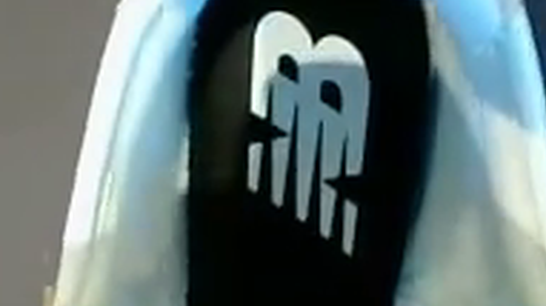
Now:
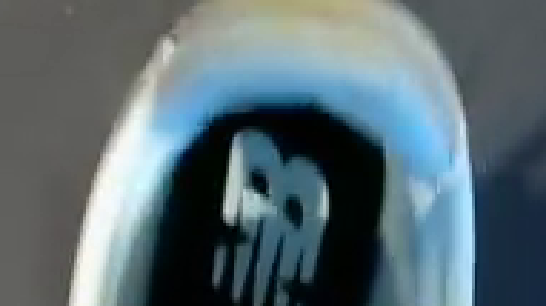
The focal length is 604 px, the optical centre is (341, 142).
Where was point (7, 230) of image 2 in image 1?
[40, 171]
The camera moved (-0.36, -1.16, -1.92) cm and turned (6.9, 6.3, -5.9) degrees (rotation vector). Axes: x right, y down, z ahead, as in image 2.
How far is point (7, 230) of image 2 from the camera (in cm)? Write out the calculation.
Match in image 1: (40, 171)
Lens distortion: too large to triangulate
Depth by eye ≈ 19.3 cm
